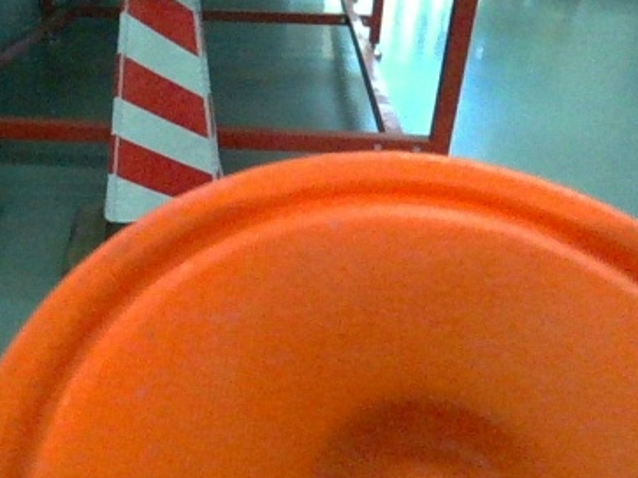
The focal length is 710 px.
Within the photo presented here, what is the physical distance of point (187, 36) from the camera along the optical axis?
112.8 cm

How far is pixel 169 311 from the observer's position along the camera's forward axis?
0.083m

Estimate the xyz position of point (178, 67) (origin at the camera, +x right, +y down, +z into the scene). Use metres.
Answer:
(-0.228, -0.275, 1.141)

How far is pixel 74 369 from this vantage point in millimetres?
80

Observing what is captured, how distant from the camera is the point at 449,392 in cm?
8.2

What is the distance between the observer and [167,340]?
8.2cm

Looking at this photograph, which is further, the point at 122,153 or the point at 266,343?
the point at 122,153

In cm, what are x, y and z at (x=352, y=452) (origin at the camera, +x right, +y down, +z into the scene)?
(0.4, 2.4, 8.0)

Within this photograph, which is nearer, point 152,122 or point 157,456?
point 157,456

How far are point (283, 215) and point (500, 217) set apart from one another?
0.086ft

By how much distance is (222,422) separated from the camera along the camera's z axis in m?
0.079

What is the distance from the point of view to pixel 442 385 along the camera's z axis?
3.24 inches

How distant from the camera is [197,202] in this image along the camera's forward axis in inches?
3.54

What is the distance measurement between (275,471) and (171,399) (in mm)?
14

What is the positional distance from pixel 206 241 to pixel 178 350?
14 mm

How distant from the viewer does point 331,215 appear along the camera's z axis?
8.8 cm

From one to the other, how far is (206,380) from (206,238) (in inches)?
0.70

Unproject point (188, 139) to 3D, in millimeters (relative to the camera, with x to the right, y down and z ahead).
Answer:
(-220, -166, 1183)

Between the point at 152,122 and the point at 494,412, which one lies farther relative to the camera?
the point at 152,122

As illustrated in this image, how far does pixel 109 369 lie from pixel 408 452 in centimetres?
3.6

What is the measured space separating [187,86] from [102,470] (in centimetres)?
112.8
